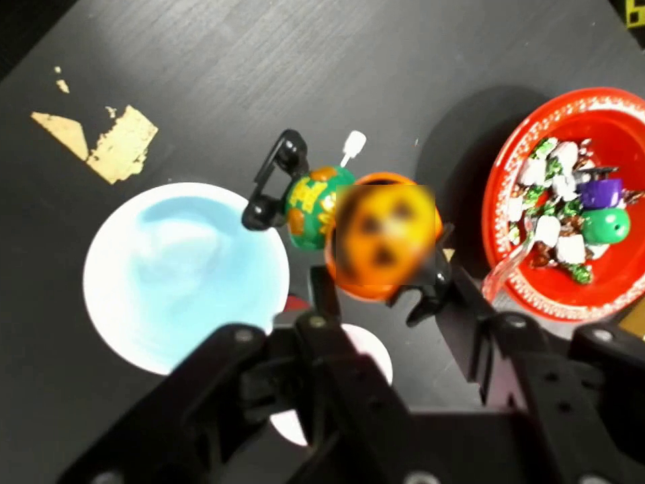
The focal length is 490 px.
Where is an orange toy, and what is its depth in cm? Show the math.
Pixel: (388, 227)
Edges: (337, 208), (420, 263)
Apparent span = sqrt((420 - 337)^2 + (263 - 208)^2) = 100 px
True span: about 3.0 cm
Depth = focal length * true span / apparent span = 490 * 3.0 / 100 = 14.7 cm
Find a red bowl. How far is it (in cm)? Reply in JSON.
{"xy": [600, 113], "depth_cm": 35.8}
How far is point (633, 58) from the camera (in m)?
0.408
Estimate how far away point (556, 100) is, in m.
0.348
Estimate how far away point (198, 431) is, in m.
0.092
